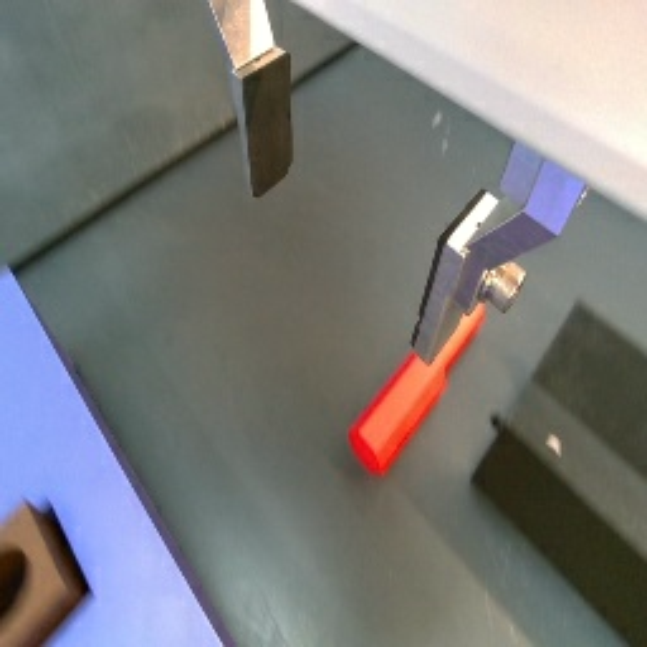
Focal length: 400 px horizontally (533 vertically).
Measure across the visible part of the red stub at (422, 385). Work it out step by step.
Actual size ≈ 2.6 cm
Edges: (400, 369), (439, 397)
Size in pixels = √((439 - 400)² + (397 - 369)²) = 48 px
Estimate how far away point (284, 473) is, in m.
0.201
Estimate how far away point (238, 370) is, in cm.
22.9
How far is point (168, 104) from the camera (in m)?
0.305
